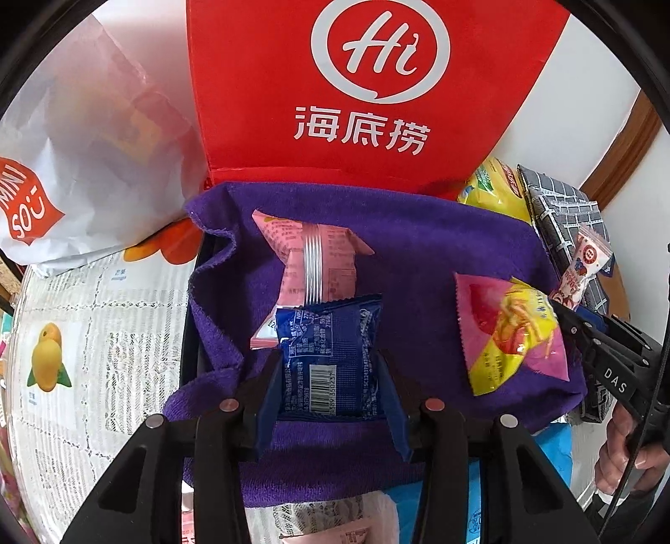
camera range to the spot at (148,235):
18 cm
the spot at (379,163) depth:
18 cm
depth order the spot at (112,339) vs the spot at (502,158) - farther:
The spot at (502,158)
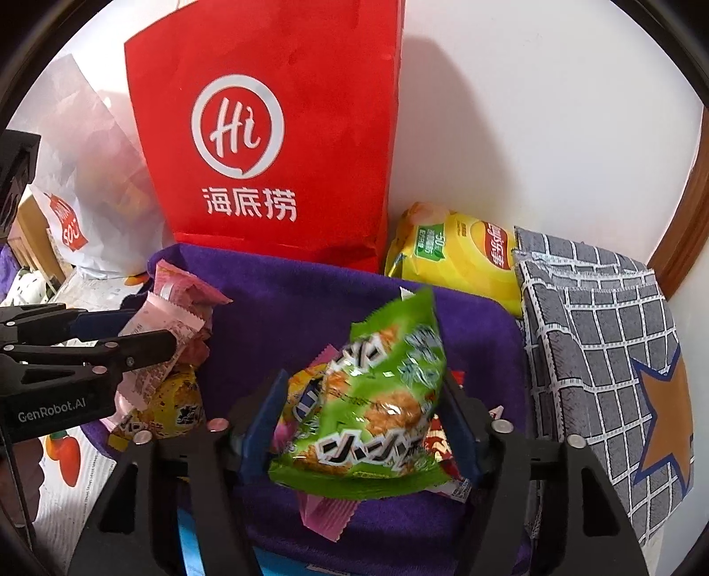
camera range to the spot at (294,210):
20 cm
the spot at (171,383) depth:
12 cm
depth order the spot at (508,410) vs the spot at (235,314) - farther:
The spot at (235,314)
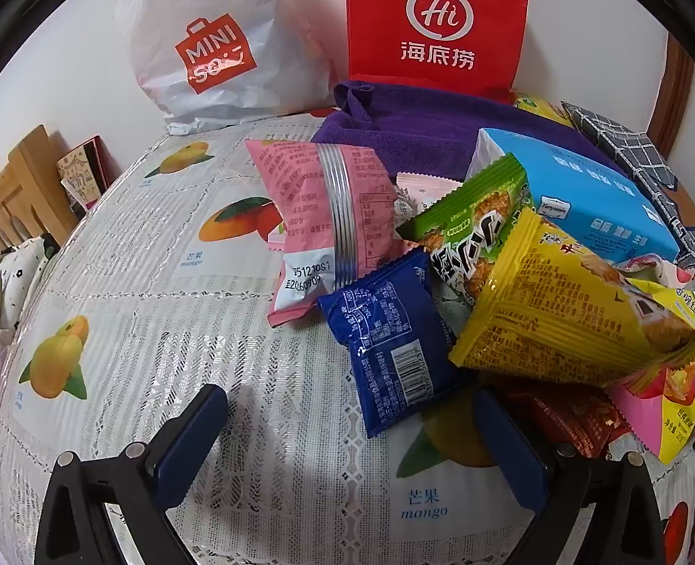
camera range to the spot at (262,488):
8 cm
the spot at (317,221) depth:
11 cm
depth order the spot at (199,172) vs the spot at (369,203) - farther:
The spot at (199,172)
